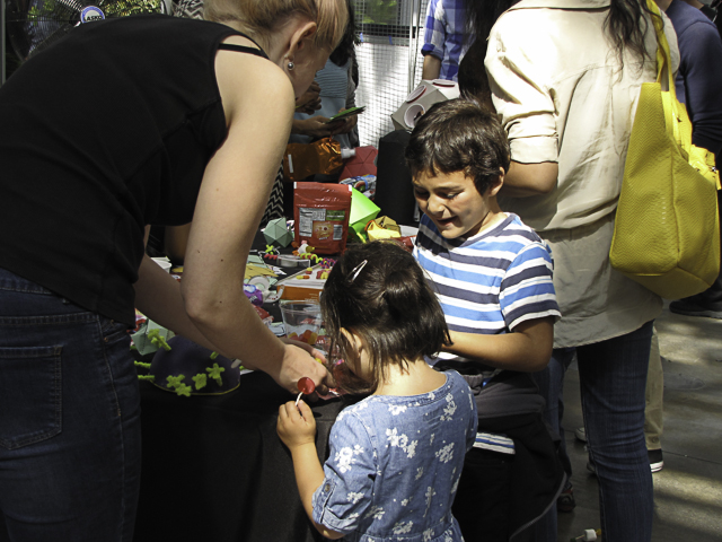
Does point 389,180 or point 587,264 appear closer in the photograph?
point 587,264

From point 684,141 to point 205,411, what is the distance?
1.28 meters

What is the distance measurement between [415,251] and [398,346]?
46cm

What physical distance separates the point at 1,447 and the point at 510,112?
120 cm

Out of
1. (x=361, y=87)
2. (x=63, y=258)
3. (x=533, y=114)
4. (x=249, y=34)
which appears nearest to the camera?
(x=63, y=258)

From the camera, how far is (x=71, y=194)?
84cm

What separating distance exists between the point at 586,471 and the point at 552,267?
5.36 feet

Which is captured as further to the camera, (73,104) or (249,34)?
(249,34)

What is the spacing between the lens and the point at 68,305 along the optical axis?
2.76 ft

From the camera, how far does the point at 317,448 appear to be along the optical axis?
1.20m

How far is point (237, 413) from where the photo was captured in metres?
1.22

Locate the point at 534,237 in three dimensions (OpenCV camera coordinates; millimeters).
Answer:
(371, -71, 1345)

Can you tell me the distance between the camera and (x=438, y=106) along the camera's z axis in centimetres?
145

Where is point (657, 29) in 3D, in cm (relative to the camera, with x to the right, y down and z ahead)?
(72, -59, 154)

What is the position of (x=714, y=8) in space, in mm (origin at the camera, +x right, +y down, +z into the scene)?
(2588, -1919, 4614)

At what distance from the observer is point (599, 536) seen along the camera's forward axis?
2250mm

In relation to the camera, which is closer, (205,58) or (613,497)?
(205,58)

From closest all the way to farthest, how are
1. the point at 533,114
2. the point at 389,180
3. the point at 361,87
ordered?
the point at 533,114
the point at 389,180
the point at 361,87

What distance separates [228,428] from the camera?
4.00 feet

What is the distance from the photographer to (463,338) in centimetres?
125

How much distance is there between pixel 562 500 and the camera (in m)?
2.34

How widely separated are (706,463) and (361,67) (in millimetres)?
4488

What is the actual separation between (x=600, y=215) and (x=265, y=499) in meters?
1.00
